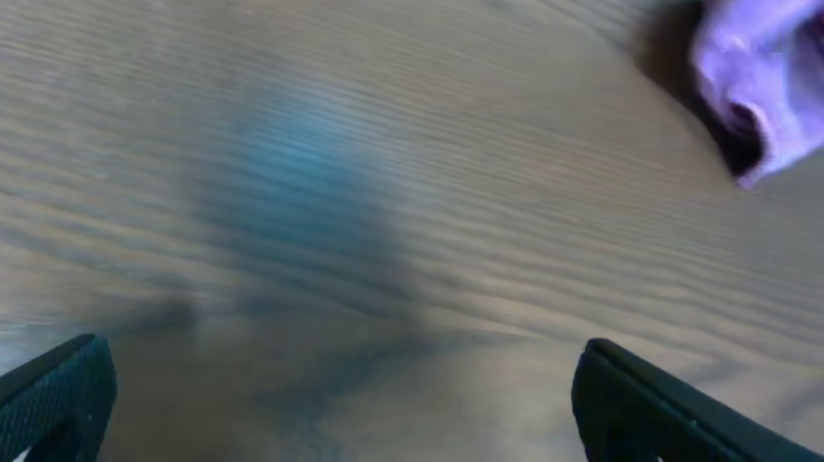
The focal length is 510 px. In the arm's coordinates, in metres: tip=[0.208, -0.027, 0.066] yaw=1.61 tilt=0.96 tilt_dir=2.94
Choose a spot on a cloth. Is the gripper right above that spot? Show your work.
Cloth: pixel (761, 58)
Where the gripper would land: (255, 392)
Gap right in the image ≈ 0.247 m
Gap up in the image ≈ 0.166 m
Image right, in the arm's axes = (cos(yaw), sin(yaw)) = (cos(1.61), sin(1.61)) = (-0.039, 0.999)
Image up, in the arm's axes = (-sin(yaw), cos(yaw)) = (-0.999, -0.039)
Move = gap right × image right + gap up × image up = 0.247 × (-0.039, 0.999) + 0.166 × (-0.999, -0.039) = (-0.175, 0.240) m
Target = tip + move = (0.208, -0.027) + (-0.175, 0.240) = (0.033, 0.213) m
Length of the move = √((-0.175)² + 0.240²) = 0.297 m
Lined up (within 0.02 m)? 0.297 ≥ 0.02, so no
